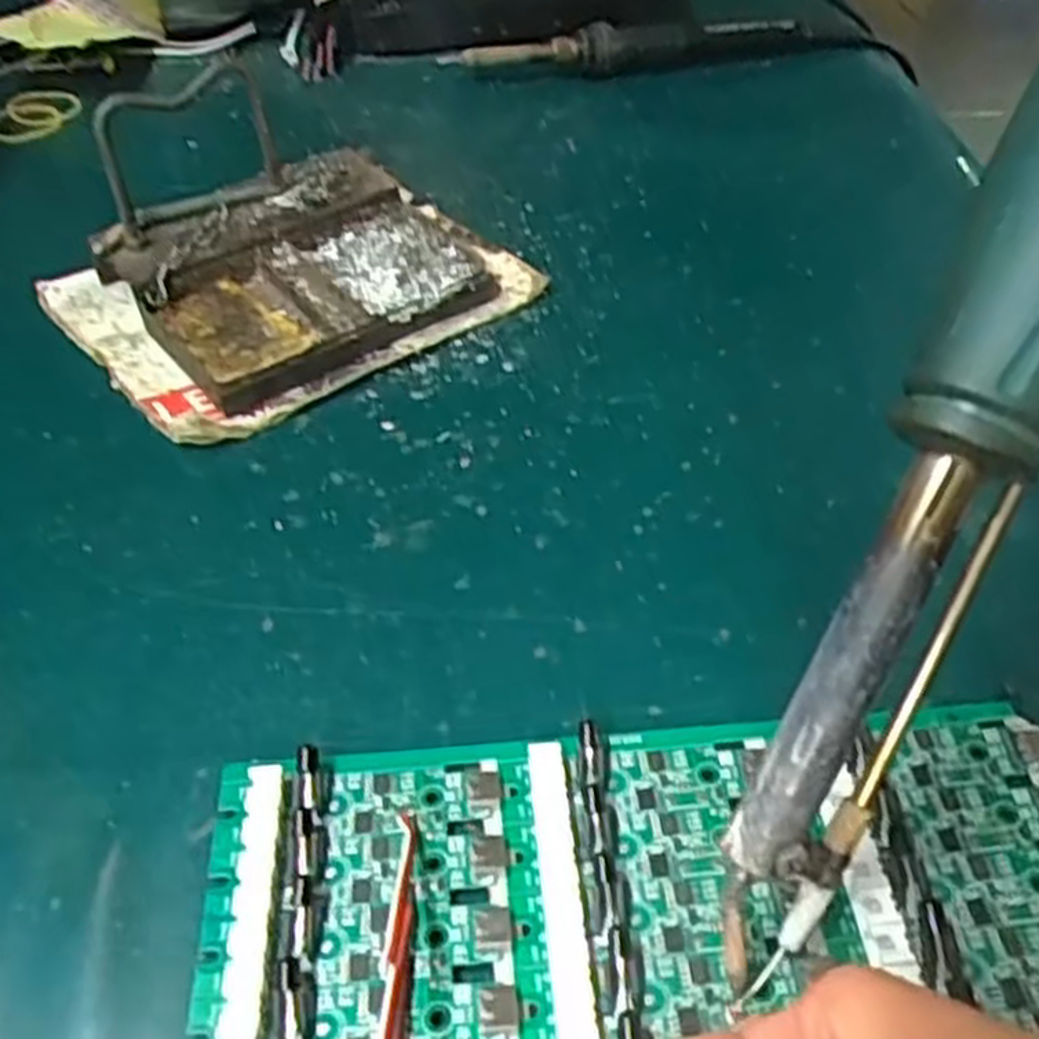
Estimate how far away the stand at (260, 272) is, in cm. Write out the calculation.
Edges: (96, 105), (436, 347)
Physical size ~ 14.7 cm
Size in the image = sqrt((436 - 96)**2 + (347 - 105)**2) = 417 px
Focal length ~ 1030 px
Distance from the camera = focal length * physical size / size in the image = 1030 * 14.7 / 417 = 36.3 cm
